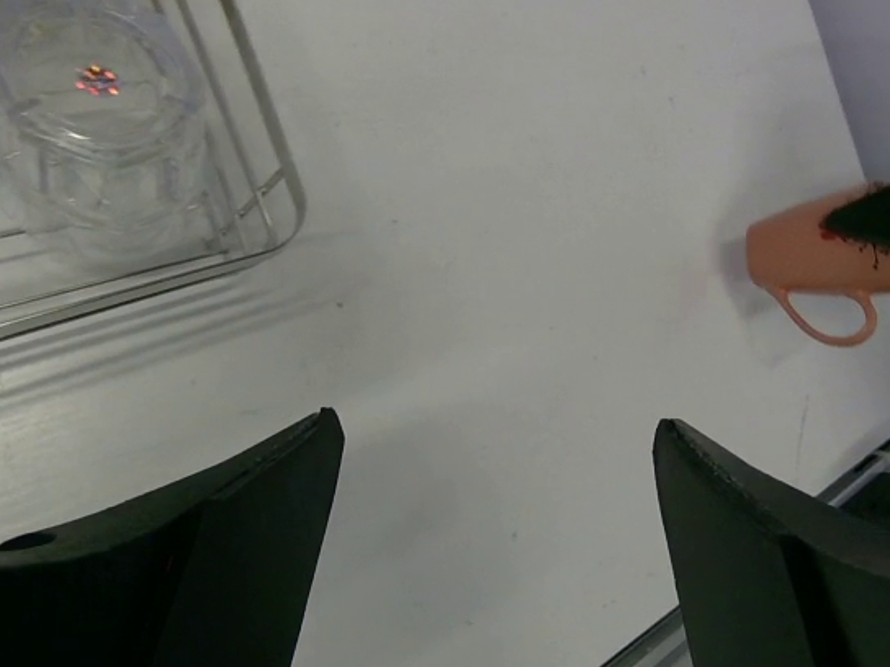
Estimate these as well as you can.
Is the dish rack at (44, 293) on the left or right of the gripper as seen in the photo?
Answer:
Left.
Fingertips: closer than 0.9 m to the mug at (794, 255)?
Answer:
Yes.
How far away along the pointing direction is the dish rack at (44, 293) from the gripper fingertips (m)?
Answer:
0.125 m.
